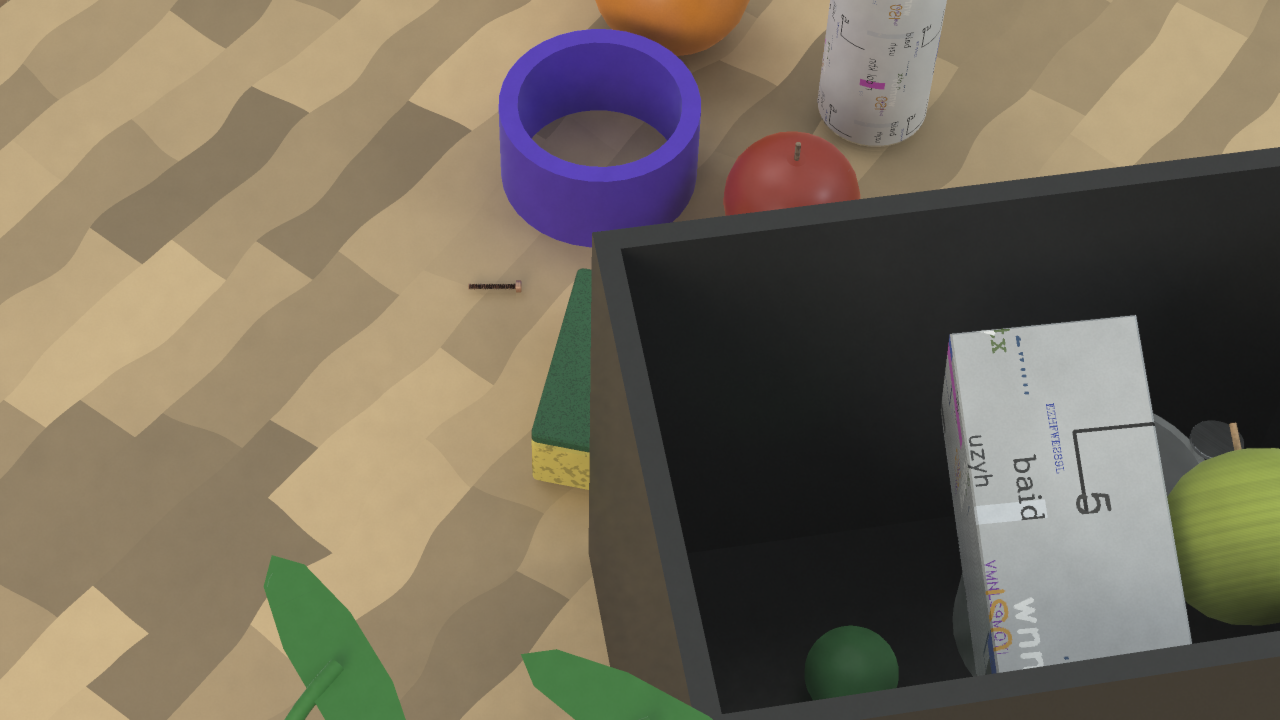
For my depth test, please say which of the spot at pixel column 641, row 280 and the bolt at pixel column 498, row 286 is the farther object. Comparing the spot at pixel column 641, row 280 with the bolt at pixel column 498, row 286, the object at greater depth is the bolt at pixel column 498, row 286.
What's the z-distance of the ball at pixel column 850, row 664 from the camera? The ball at pixel column 850, row 664 appears at a camera distance of 94.3 centimetres.
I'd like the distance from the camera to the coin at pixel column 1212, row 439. From the lens, the coin at pixel column 1212, row 439 is about 92.3 centimetres away.
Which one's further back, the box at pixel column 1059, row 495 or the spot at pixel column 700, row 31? Of the pair the box at pixel column 1059, row 495 and the spot at pixel column 700, row 31, the one farther out is the spot at pixel column 700, row 31.
